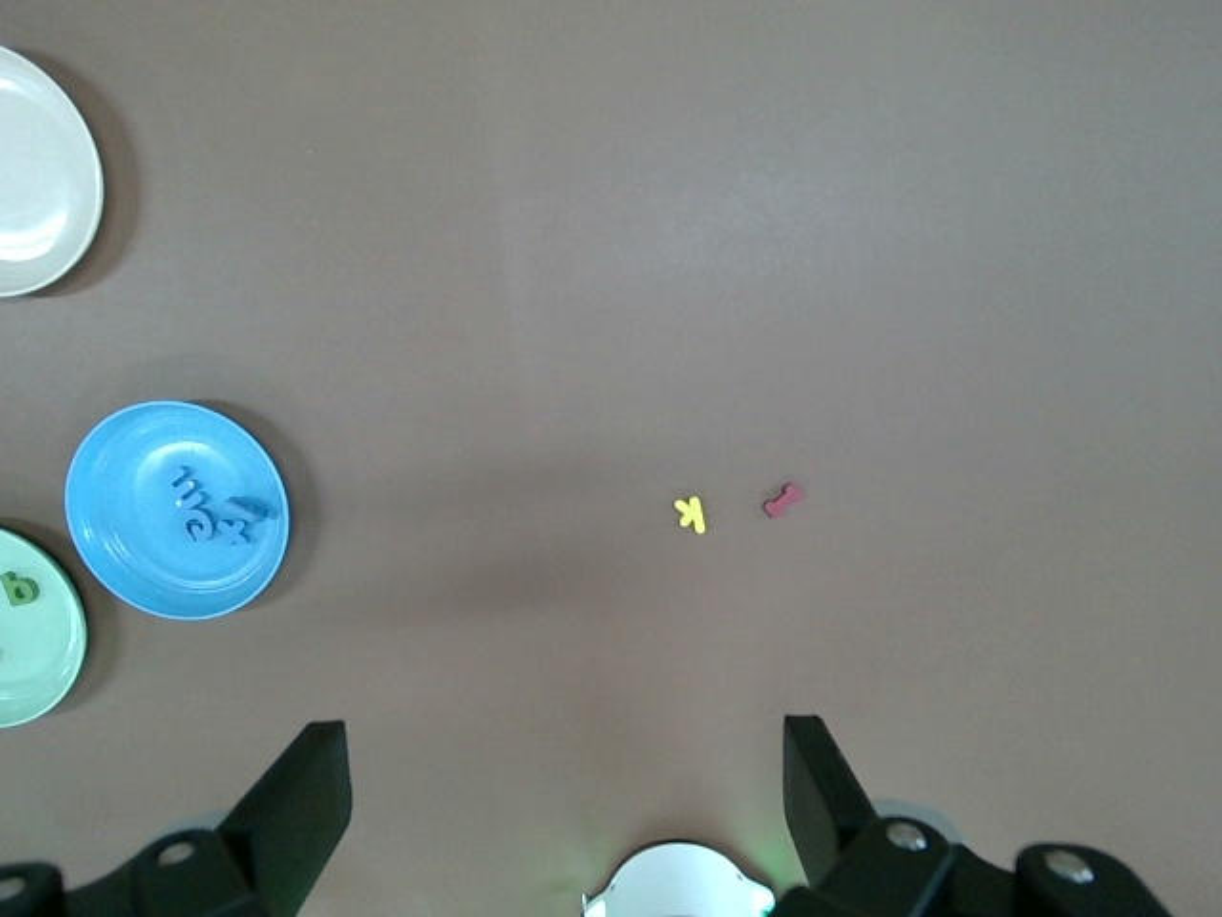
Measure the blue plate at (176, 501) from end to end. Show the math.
True span ≈ 19.3 cm
Opposite edges: (65, 510), (287, 510)
Span in the image = 287 - 65 = 222 px
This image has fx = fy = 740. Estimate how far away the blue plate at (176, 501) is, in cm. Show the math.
Depth = focal length · true span / span in the image = 740 · 19.3 / 222 = 64.3 cm
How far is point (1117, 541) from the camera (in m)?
0.66
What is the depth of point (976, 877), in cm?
10.1
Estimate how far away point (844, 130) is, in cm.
60.1
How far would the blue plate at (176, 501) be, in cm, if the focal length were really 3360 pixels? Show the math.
Depth = focal length · true span / span in the image = 3360 · 19.3 / 222 = 292.1 cm
